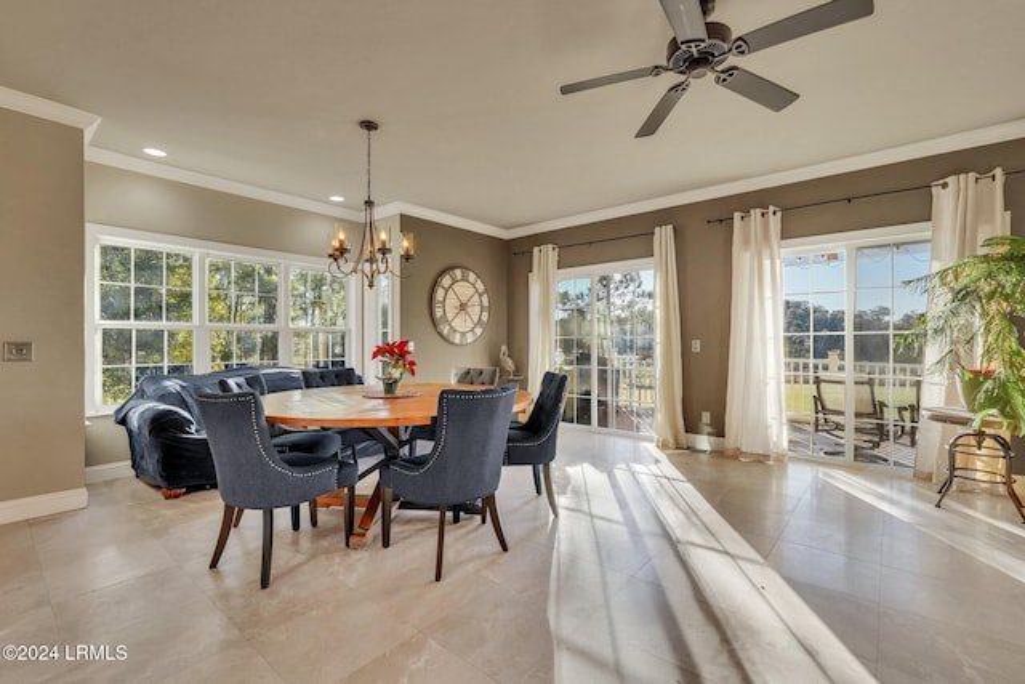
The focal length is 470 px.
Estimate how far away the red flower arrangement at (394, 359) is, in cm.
313.5
